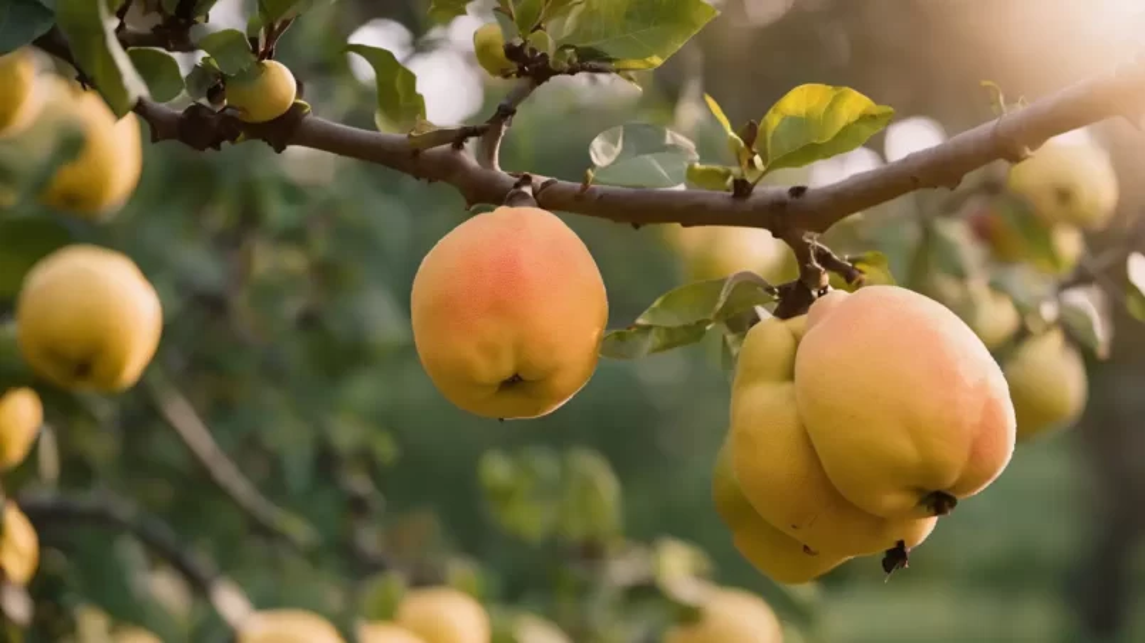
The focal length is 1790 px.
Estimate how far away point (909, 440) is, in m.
0.571
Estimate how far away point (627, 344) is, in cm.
64.2
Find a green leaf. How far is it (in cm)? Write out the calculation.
Location: (687, 315)
Edge pixels: (600, 353), (765, 282)
Apparent size = sqrt((765 - 600)**2 + (353 - 282)**2) = 180 px
True size ~ 6.5 cm
Distance = focal length * true size / apparent size = 1790 * 6.5 / 180 = 64.6 cm
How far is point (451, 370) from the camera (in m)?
0.611
